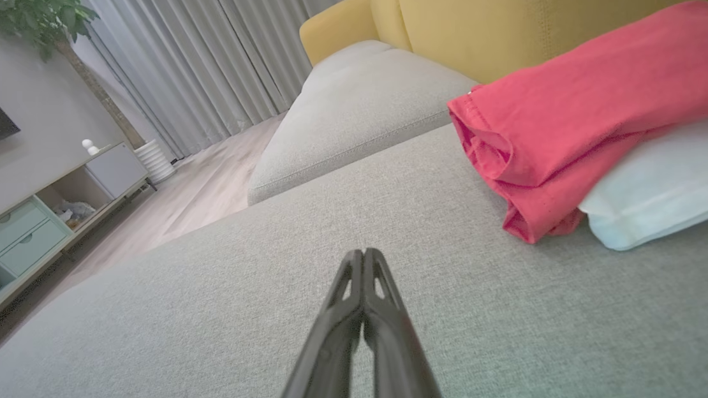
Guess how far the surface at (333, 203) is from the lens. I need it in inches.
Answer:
Somewhere near 12.9 in.
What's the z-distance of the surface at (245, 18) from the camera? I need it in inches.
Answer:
It's about 130.5 in away.
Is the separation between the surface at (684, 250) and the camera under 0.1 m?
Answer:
No
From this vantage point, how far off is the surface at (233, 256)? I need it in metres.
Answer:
The surface at (233, 256) sits about 0.317 m away.
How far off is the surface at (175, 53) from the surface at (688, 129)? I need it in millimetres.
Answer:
approx 4125 mm
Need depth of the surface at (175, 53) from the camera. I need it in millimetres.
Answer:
Close to 3431 mm.
